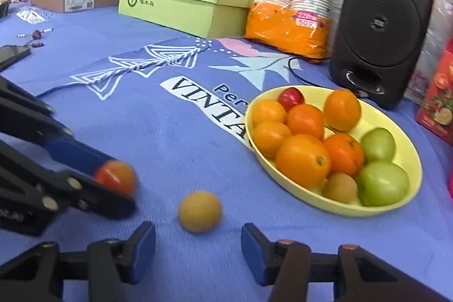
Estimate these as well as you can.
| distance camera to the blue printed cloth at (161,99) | 11.4in |
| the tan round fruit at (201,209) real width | 1.0in |
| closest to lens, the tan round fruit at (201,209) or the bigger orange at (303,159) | the tan round fruit |
